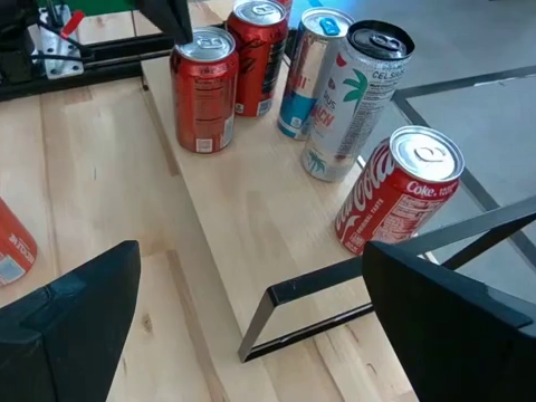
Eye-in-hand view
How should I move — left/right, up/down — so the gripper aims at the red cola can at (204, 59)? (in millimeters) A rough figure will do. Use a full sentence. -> Move 29 mm to the left and 57 mm up to align with the red cola can at (204, 59).
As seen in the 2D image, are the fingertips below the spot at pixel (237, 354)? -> No.
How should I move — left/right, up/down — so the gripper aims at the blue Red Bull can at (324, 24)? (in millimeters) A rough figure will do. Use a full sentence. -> Move 80 mm to the right and 88 mm up to align with the blue Red Bull can at (324, 24).
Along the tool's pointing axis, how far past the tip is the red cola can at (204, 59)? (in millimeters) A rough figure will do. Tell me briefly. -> Close to 239 mm.
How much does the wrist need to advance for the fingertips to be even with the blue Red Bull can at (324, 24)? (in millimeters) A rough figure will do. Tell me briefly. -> 272 mm forward.
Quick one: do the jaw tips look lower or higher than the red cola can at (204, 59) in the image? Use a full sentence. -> In the image, the jaw tips appear lower than the red cola can at (204, 59).
